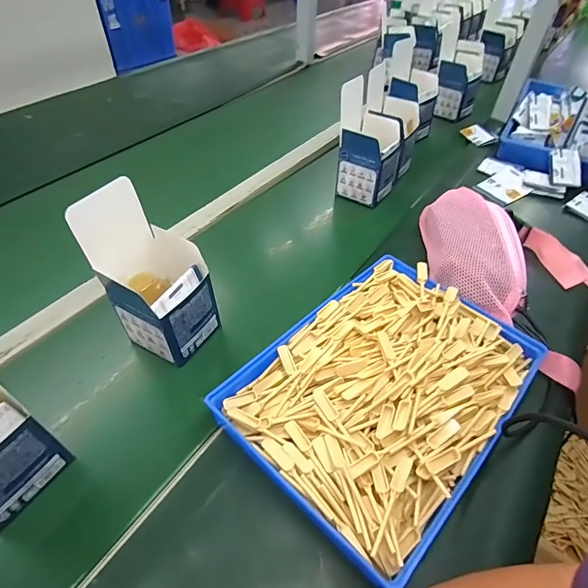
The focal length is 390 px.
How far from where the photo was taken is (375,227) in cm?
74.1

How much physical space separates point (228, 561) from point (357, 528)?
11.5cm

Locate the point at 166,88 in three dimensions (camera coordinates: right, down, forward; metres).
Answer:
(-0.339, -0.549, 1.091)

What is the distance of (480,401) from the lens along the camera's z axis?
1.268 feet

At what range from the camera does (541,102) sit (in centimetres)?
83.9

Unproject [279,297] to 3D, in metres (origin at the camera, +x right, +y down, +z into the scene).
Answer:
(-0.056, 0.016, 1.665)

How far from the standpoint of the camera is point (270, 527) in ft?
1.15

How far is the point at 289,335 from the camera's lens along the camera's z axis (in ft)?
1.49

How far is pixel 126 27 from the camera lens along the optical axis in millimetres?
2106

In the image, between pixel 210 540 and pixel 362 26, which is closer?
pixel 210 540

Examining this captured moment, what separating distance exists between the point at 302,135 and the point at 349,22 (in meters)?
0.62

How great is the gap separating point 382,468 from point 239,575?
0.15 m

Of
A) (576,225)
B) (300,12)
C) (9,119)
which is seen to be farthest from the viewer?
(300,12)

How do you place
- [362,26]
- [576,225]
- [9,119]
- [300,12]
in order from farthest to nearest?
[362,26]
[300,12]
[9,119]
[576,225]

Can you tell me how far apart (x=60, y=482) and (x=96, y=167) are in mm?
862

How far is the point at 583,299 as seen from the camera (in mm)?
557

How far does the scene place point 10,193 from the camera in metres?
0.82

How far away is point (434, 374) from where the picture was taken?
39.9cm

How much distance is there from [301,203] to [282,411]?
1304 mm

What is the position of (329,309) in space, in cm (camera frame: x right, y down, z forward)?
(4.4, 1.9, 47.4)

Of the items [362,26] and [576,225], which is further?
[362,26]

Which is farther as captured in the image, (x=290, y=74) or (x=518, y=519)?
(x=290, y=74)

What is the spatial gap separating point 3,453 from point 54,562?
15.1 centimetres
